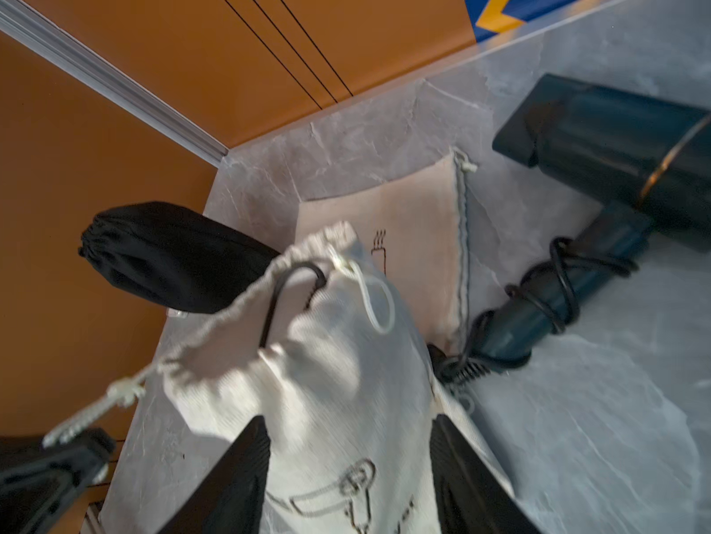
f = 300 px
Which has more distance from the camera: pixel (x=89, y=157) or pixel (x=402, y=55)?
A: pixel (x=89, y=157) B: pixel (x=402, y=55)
A: pixel (x=89, y=157)

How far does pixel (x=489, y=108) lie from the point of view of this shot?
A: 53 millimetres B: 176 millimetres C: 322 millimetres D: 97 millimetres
C: 322 millimetres

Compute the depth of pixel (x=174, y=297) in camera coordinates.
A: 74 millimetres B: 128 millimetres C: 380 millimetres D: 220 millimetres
C: 380 millimetres

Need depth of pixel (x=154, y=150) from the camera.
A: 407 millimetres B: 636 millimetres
B: 636 millimetres

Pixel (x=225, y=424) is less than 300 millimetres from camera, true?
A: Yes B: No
A: Yes

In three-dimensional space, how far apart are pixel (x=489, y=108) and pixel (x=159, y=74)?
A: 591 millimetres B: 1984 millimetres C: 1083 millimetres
A: 591 millimetres

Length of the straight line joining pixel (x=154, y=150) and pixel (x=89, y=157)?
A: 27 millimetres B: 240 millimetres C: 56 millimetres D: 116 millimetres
D: 116 millimetres

